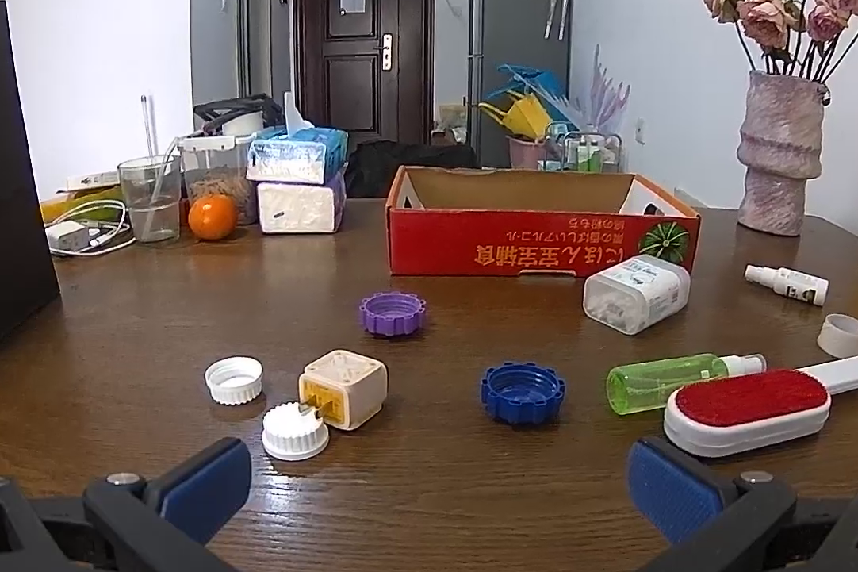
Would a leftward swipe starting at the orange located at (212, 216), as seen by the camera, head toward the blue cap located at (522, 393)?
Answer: no
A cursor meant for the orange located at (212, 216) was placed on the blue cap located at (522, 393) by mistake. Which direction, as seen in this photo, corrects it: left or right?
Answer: left
